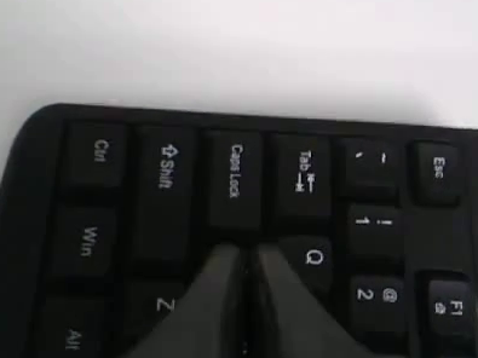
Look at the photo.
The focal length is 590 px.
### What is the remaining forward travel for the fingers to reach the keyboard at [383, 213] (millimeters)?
Roughly 44 millimeters.

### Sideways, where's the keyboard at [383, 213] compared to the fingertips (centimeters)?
Right 3.8 centimeters.

